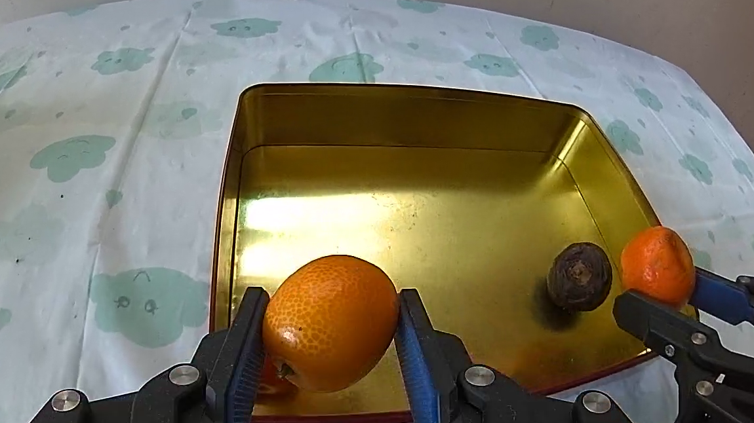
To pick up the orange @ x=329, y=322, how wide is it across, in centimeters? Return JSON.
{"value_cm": 3.3}
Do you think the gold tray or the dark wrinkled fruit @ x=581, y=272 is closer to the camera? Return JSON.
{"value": "dark wrinkled fruit"}
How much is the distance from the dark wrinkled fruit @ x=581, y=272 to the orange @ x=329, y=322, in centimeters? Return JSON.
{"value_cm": 15.9}
